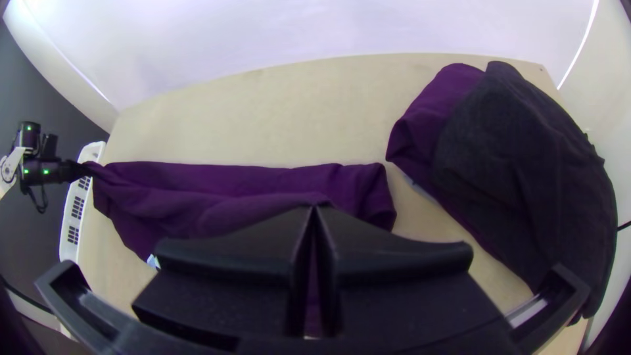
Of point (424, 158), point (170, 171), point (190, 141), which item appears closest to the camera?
point (424, 158)

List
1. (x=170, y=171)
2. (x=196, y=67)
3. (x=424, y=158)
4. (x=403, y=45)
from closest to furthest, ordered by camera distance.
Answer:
(x=424, y=158) < (x=170, y=171) < (x=403, y=45) < (x=196, y=67)

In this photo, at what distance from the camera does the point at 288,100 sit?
1.168 feet

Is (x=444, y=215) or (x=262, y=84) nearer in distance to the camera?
(x=444, y=215)

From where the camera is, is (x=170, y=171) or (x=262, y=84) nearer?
(x=170, y=171)

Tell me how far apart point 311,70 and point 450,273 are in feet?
1.25

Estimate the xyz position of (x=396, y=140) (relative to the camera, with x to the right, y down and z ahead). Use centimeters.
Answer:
(8.2, -1.1, 22.3)

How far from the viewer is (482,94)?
16.0 centimetres

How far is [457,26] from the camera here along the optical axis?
0.37 m

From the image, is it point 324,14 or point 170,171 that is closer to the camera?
point 170,171

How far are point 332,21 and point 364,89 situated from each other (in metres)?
0.21

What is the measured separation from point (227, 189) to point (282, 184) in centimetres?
7.7

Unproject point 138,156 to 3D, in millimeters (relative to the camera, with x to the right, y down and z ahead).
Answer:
(-419, 13, 412)

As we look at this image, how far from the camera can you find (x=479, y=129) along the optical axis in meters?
0.16

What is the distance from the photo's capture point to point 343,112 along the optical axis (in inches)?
12.58

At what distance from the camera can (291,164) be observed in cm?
30.1

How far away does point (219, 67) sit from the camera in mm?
561

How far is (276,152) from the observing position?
315 millimetres

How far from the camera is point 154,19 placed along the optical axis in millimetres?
396

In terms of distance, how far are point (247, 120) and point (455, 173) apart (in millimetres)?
310

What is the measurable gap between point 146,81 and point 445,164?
0.87 meters

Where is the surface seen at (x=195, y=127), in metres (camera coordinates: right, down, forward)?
(-0.232, -0.046, 0.391)

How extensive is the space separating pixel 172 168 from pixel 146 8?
43.9 centimetres
